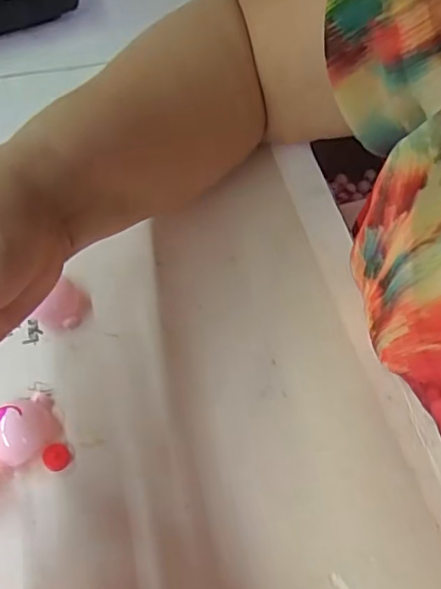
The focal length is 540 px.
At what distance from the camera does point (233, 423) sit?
10.47 inches

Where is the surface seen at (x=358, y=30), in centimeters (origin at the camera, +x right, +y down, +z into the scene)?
(6.0, -11.4, 25.1)

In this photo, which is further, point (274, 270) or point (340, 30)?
point (274, 270)

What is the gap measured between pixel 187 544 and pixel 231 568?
2.2cm

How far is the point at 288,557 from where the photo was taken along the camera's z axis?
0.761 ft

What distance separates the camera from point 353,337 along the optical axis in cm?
29.4

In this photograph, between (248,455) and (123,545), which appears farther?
(248,455)

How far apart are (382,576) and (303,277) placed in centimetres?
16.0

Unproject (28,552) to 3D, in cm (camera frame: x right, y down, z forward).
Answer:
(-8.5, 11.4, 22.7)

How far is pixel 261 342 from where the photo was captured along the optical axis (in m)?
0.292

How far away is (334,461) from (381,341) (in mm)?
61

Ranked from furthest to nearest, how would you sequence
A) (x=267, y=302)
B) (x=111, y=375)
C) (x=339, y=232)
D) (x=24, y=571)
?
1. (x=339, y=232)
2. (x=267, y=302)
3. (x=111, y=375)
4. (x=24, y=571)

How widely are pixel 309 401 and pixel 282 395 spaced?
0.54 inches

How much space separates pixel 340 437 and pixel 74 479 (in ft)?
0.423

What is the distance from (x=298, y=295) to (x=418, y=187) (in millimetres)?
87

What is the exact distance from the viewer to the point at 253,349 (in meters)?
0.290

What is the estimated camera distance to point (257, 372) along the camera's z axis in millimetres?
282

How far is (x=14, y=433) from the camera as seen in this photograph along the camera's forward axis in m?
0.247

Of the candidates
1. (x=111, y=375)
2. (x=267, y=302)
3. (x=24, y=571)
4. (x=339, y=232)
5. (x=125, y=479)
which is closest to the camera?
(x=24, y=571)

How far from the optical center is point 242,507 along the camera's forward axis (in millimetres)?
245

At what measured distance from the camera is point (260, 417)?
10.54 inches

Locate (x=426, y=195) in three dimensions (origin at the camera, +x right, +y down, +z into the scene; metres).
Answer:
(0.092, -0.043, 0.253)

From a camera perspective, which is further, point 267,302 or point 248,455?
point 267,302
